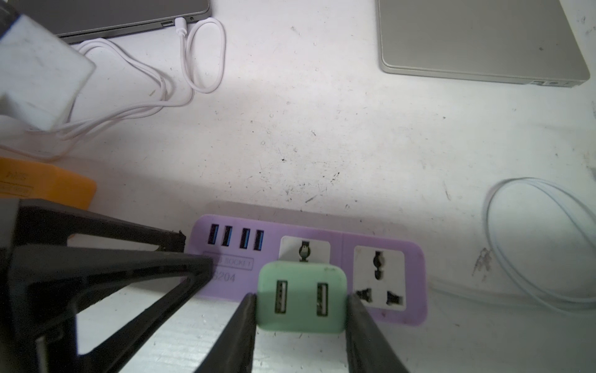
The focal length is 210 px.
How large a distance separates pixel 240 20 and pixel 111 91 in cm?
15.4

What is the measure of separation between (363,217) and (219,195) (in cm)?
12.4

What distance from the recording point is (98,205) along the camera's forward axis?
17.6cm

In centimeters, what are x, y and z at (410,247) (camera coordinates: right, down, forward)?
(7.6, 3.9, 14.1)

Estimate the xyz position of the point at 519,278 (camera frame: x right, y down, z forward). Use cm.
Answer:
(17.6, 6.9, 16.5)

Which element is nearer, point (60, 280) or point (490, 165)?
point (60, 280)

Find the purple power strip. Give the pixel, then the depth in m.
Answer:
(415, 277), 0.136 m

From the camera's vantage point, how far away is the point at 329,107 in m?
0.209

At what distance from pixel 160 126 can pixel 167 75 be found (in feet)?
0.185

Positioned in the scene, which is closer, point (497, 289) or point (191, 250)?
point (191, 250)

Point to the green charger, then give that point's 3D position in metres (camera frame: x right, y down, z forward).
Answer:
[301,280], at (0.002, 0.038, 0.089)

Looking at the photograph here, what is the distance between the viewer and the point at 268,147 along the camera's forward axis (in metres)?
0.195

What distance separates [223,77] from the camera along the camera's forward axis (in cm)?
21.7

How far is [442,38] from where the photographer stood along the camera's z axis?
227mm

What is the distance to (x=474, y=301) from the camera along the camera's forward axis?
160 mm

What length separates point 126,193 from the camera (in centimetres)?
17.9

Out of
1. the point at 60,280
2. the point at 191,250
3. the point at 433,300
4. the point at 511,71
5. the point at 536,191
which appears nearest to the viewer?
the point at 60,280

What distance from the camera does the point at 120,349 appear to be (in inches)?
3.48

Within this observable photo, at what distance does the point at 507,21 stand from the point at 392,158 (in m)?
0.215
